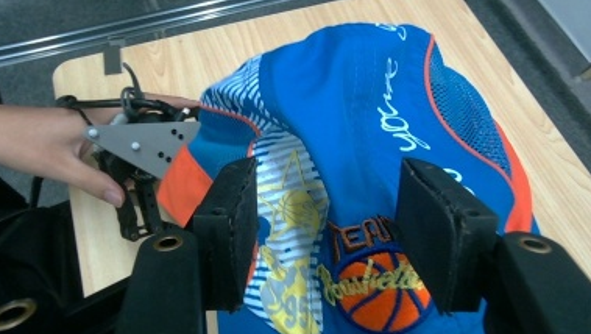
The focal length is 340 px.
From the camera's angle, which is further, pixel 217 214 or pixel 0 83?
pixel 0 83

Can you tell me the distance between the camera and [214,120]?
7.52 inches

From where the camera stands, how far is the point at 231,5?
1246 millimetres

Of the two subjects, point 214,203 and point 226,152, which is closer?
point 214,203

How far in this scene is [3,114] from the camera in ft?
0.924

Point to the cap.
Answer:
(375, 131)

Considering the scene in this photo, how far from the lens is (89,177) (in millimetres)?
283

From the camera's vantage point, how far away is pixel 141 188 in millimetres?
306

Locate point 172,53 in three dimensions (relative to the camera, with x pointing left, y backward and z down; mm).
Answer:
(163, -448, -150)

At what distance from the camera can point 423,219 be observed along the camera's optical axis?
8.5cm

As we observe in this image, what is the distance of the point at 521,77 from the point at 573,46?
209 millimetres

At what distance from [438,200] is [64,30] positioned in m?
1.464

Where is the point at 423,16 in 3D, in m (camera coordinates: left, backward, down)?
(-0.194, -0.506, -0.228)

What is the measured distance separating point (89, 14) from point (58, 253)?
1.134 metres

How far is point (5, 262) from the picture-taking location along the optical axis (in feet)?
1.242

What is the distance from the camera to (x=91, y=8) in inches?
48.06

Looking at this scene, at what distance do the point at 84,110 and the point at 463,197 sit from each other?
0.309 metres

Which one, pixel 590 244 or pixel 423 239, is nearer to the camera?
pixel 423 239
